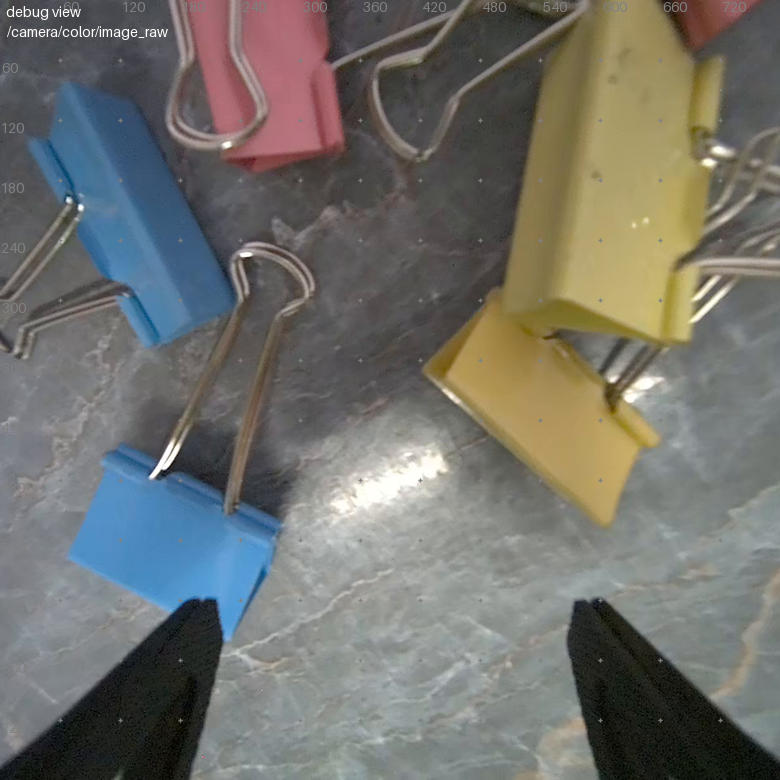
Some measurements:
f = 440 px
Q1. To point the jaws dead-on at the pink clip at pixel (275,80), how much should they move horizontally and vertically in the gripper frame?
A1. 0.9 in left and 3.9 in up

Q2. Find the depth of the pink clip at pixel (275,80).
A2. 3.4 in

